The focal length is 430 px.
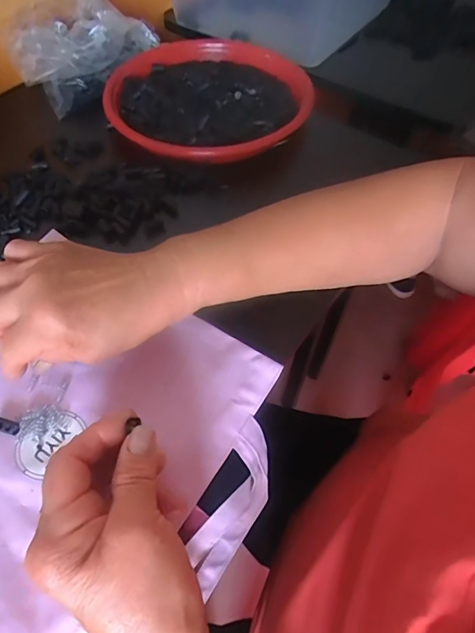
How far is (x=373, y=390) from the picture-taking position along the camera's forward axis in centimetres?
117.7

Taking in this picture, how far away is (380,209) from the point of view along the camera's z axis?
30.6 centimetres

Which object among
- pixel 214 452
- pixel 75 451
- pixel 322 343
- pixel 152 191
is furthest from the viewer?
pixel 322 343

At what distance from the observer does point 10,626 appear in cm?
23.2

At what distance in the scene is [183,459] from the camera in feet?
0.929

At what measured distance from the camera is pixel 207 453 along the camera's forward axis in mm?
289

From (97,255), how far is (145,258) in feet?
0.103

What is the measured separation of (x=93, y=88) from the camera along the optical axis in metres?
0.516

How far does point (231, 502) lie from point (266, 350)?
31.20 inches

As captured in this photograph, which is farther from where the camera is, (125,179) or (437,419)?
(125,179)

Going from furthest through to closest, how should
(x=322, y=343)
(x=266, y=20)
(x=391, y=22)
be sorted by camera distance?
1. (x=322, y=343)
2. (x=266, y=20)
3. (x=391, y=22)

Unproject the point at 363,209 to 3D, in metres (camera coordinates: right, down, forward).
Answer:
(0.088, -0.074, 0.307)

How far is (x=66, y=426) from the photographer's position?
0.986 feet

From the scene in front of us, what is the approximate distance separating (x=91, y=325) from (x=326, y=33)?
2.128ft

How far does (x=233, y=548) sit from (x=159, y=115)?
43.9 centimetres

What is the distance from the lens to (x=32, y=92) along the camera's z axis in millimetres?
532

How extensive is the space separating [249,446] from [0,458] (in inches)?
6.63

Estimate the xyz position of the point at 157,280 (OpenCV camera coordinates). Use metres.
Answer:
(-0.051, -0.022, 0.272)

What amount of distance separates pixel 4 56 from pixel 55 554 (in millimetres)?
566

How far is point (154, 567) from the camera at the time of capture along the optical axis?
19.6 centimetres

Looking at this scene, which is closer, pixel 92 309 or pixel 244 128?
pixel 92 309

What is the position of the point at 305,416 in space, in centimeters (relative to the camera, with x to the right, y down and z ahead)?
(8.6, 12.7, 55.2)

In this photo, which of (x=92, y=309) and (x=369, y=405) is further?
(x=369, y=405)
